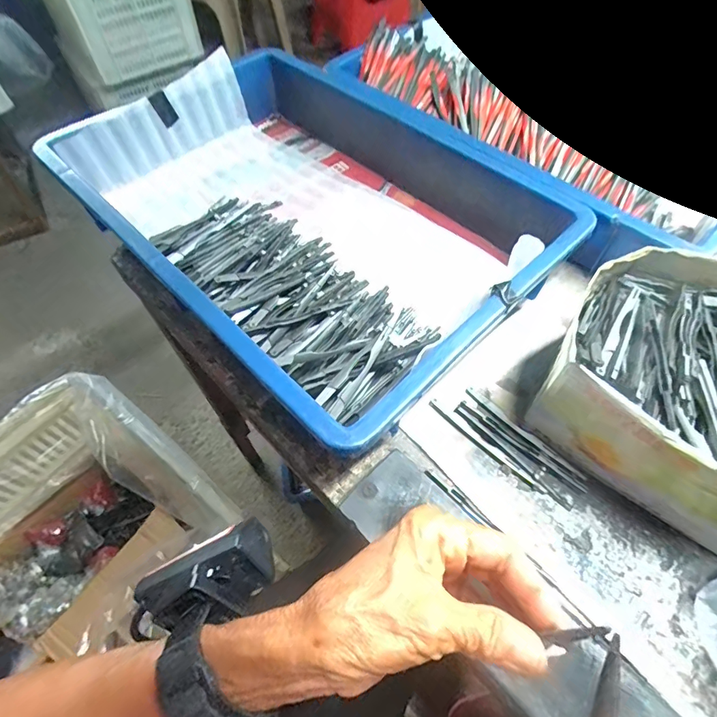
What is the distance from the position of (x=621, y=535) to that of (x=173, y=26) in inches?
61.35

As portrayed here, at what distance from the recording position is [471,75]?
45.5 centimetres

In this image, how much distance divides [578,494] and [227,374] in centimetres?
27.8

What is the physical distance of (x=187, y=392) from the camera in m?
1.052

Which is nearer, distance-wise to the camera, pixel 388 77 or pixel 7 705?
pixel 7 705

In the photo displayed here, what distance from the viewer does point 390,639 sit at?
17.5 cm

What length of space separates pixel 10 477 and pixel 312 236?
0.592m

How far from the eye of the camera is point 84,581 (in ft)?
2.300

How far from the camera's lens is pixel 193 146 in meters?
0.504

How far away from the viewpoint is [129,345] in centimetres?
108.8

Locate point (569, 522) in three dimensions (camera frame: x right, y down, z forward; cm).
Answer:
(14.3, 11.1, 30.3)

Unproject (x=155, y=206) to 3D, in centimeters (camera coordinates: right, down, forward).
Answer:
(-22.4, -16.8, 49.3)

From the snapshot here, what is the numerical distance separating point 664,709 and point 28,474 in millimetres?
789

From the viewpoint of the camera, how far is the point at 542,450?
32.5cm

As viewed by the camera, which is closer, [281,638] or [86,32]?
[281,638]

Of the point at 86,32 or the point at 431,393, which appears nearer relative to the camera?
the point at 431,393

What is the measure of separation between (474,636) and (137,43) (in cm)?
153.0

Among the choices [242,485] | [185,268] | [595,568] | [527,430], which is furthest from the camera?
[242,485]

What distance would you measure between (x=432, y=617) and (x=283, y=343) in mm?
230

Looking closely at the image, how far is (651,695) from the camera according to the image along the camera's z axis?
24.4cm

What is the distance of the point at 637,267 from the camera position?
0.331 meters

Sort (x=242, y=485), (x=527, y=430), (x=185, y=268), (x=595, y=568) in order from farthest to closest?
(x=242, y=485), (x=185, y=268), (x=527, y=430), (x=595, y=568)

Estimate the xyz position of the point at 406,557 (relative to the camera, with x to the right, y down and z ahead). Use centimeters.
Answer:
(2.1, 8.7, 19.5)
